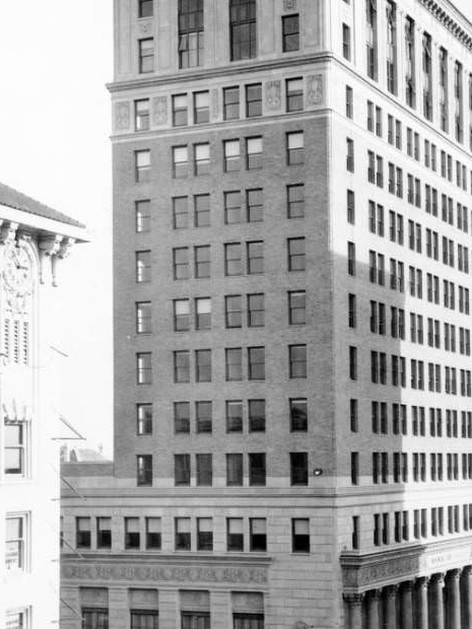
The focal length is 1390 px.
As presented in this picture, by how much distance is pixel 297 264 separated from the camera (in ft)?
243

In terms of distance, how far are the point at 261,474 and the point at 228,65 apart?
22262mm

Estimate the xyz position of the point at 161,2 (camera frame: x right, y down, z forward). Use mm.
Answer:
(-4232, -17714, 78388)

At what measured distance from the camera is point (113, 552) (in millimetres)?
76501

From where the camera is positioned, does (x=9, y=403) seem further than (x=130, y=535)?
No

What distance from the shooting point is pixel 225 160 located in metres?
76.2

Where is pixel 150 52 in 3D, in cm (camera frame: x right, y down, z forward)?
(-487, -1493, 7881)

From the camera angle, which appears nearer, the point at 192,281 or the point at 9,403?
the point at 9,403

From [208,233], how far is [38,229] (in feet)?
89.2

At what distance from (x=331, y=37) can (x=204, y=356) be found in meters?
18.7

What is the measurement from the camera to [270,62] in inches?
2949

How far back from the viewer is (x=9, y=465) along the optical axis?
48293 millimetres

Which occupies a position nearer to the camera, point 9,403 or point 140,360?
point 9,403

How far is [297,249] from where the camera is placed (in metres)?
74.2

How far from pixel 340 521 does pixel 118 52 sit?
96.2 ft

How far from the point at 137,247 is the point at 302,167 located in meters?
10.7

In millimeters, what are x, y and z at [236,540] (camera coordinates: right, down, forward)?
(33, 11783, 73945)

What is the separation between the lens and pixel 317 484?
7234 cm

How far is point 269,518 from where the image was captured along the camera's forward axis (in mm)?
72998

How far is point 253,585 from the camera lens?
72781 mm

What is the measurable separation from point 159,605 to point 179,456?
7820 millimetres
